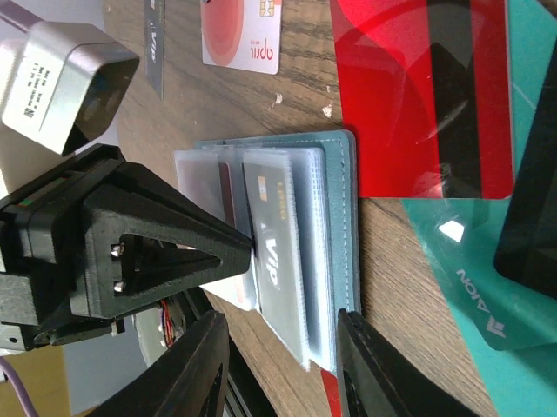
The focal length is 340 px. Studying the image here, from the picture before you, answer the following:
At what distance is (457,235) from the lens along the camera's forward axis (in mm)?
91

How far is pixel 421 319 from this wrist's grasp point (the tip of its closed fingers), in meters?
0.047

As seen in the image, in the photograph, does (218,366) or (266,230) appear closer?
(218,366)

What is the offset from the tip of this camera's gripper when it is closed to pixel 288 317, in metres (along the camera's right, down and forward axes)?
(0.004, 0.016, 0.061)

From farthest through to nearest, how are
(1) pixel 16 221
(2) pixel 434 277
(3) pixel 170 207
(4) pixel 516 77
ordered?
(3) pixel 170 207 > (1) pixel 16 221 > (2) pixel 434 277 > (4) pixel 516 77

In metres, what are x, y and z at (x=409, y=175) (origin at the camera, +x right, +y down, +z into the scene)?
(0.039, -0.010, 0.100)

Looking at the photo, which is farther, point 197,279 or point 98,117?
point 197,279

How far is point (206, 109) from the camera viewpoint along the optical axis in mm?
223

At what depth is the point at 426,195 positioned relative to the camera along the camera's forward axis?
9.6cm

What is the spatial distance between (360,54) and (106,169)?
0.426 feet

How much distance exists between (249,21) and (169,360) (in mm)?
151

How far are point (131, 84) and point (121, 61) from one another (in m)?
0.296

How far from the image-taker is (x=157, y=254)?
7.50 inches

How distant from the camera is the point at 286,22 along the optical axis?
13.7 cm

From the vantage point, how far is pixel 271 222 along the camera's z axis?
150mm

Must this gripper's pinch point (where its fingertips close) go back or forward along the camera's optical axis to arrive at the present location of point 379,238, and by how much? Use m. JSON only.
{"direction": "forward", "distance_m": 0.023}

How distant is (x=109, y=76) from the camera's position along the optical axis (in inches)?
5.16

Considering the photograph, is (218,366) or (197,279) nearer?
(218,366)

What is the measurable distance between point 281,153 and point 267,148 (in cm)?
1.5

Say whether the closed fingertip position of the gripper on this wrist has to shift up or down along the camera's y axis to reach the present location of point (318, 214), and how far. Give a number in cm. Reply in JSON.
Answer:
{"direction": "up", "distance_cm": 3.2}

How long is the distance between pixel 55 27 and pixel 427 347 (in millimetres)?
165

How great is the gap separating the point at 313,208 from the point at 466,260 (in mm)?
54

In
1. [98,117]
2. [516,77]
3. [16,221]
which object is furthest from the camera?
[98,117]

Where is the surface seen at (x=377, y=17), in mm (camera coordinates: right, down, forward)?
(30, -56, 99)

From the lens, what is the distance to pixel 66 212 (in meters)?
0.131

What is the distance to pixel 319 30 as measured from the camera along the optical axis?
12.2 cm

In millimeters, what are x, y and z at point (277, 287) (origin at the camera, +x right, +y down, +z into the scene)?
(0, 37, 160)
